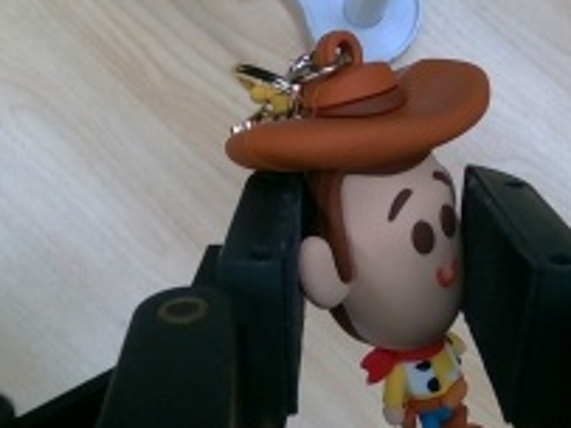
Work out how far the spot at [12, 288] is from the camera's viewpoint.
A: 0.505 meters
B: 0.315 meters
B
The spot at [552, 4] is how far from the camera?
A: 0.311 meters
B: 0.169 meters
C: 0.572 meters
A
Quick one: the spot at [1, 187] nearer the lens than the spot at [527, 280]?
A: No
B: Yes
A
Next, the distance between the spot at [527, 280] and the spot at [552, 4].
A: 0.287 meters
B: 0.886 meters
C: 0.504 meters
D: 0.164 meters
A
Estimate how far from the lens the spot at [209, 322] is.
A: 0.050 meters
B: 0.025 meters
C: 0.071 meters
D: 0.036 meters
C
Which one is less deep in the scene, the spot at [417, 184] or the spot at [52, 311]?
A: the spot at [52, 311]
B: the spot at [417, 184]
B
